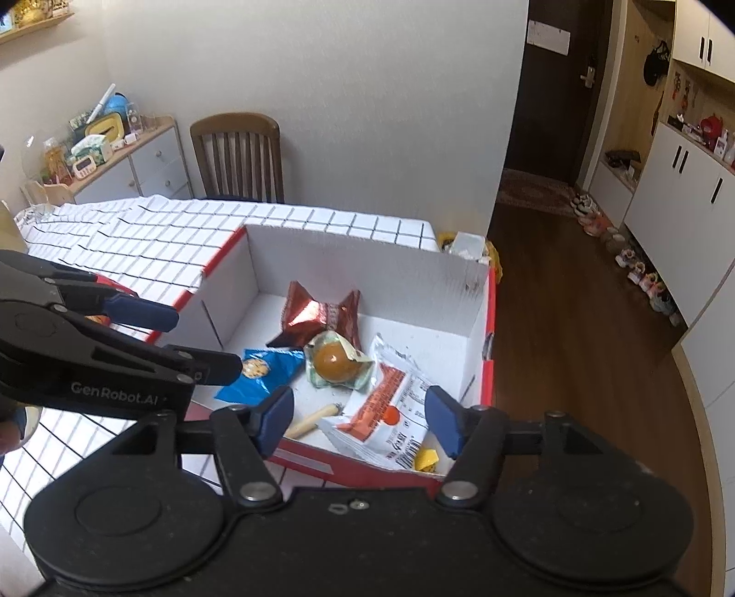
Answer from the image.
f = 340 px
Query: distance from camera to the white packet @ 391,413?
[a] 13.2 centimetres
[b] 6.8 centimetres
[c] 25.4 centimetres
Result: c
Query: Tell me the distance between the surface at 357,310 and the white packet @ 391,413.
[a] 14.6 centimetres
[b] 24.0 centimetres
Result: a
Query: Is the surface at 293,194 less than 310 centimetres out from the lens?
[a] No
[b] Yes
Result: b
